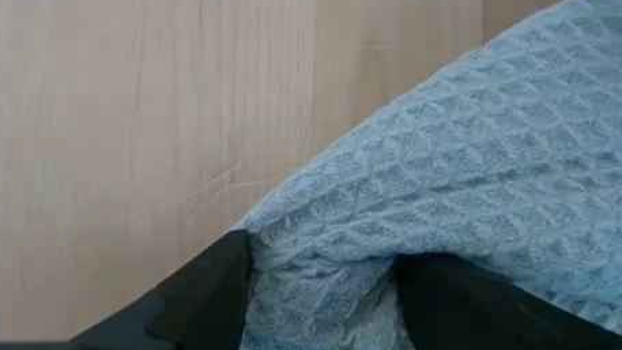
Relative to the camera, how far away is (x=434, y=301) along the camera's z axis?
3.35 inches

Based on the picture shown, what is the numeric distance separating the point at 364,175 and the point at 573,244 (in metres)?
0.047

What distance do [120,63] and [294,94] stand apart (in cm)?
4.8

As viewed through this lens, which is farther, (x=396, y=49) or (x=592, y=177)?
(x=396, y=49)

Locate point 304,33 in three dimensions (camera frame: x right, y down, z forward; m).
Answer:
(-0.002, -0.039, 0.123)

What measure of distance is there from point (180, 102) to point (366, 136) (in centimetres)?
5.1

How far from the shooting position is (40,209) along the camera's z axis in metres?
0.109

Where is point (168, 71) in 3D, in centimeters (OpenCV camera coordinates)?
(-3.9, -2.8, 11.8)

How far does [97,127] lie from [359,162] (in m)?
0.070

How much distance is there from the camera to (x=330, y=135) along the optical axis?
121 mm

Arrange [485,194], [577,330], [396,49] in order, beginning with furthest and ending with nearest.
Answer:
[396,49] > [485,194] > [577,330]

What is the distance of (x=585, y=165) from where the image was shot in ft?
0.336

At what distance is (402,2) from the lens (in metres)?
0.128

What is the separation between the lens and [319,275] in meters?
0.100

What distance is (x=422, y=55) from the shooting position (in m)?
0.127

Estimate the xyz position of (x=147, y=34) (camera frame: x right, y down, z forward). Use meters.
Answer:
(-0.045, -0.038, 0.118)

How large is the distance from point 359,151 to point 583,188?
0.049 meters

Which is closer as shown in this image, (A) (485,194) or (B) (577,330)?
(B) (577,330)

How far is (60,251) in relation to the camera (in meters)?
0.109

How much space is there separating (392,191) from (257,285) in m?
0.037

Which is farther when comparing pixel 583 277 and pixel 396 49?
pixel 396 49

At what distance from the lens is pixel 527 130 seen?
101mm

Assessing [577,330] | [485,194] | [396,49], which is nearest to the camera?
[577,330]
